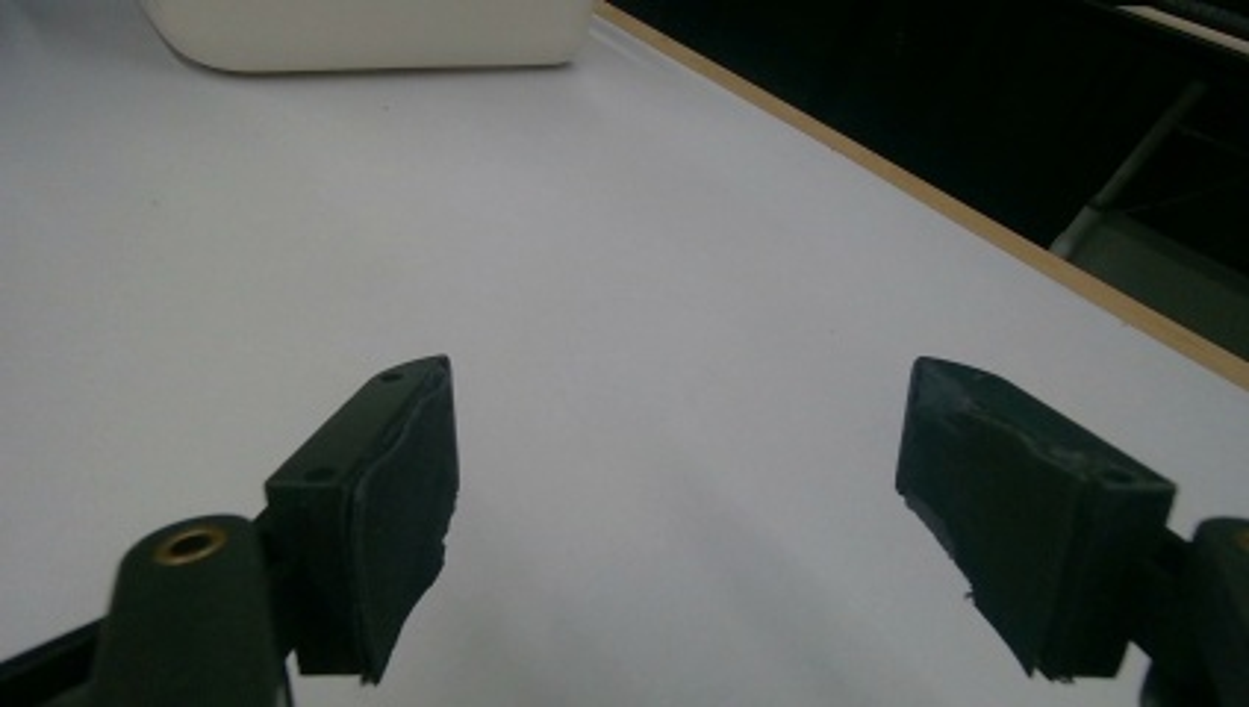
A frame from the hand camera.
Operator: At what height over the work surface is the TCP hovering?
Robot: 7.4 centimetres
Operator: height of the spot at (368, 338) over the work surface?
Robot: 0.0 centimetres
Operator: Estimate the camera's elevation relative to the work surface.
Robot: 14.9 centimetres
